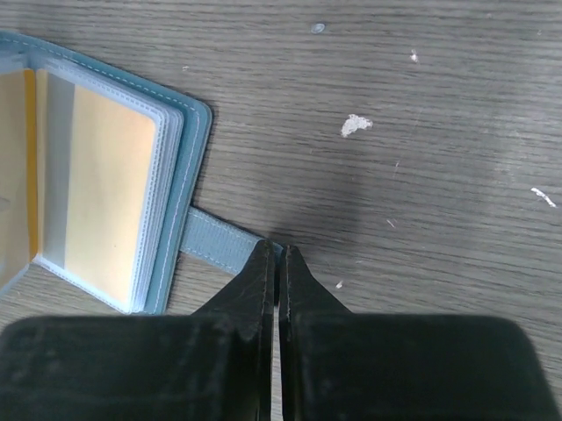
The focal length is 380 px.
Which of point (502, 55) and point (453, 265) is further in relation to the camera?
point (453, 265)

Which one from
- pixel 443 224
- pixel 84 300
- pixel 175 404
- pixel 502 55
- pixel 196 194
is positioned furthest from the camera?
pixel 84 300

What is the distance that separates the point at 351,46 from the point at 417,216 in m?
0.061

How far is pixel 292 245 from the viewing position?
15.0cm

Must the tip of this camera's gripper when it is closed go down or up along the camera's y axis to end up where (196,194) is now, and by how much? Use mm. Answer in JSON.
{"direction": "up", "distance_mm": 24}

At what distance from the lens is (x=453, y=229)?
0.131m

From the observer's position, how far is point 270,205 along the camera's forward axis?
5.76 inches

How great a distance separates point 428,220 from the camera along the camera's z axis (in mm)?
132

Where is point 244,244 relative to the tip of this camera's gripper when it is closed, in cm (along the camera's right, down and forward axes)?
(-1.4, -0.4, 0.4)

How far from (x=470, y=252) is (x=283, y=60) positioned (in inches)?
3.65

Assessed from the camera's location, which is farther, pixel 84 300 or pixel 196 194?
pixel 84 300

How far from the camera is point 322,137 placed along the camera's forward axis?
132mm

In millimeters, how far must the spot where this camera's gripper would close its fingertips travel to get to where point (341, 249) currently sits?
24

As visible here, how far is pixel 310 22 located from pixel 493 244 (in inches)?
3.80

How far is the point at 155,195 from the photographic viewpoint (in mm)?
146

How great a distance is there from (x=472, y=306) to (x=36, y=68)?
0.185 meters

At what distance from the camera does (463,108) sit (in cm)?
11.7

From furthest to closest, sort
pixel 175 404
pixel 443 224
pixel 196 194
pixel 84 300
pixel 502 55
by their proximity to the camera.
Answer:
pixel 84 300 > pixel 196 194 > pixel 443 224 > pixel 502 55 > pixel 175 404

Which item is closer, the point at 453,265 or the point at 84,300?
the point at 453,265

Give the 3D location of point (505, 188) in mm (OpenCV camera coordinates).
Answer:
(73, -7, 122)

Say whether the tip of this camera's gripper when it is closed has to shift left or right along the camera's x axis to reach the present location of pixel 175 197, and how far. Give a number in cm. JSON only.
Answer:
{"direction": "left", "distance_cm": 4.1}

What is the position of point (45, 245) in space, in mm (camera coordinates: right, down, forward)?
(-107, 16, 173)

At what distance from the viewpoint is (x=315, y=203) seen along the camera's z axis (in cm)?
14.1

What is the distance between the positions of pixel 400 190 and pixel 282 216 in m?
0.045

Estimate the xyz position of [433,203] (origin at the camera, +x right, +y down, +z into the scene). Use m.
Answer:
(0.053, -0.003, 0.130)

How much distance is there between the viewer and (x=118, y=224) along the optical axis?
0.156m

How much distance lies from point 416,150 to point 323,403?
0.110m
